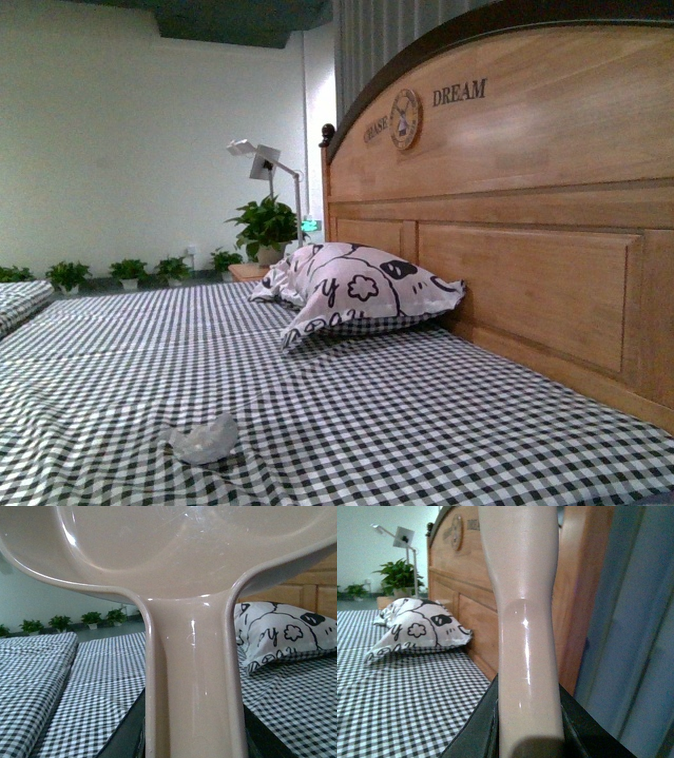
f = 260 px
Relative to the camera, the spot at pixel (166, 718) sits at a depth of 8.0 centimeters.
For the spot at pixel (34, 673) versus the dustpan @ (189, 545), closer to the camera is the dustpan @ (189, 545).
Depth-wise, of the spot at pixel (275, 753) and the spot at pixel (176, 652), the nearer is the spot at pixel (275, 753).
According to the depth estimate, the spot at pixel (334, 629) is 87.8 centimeters from the camera.
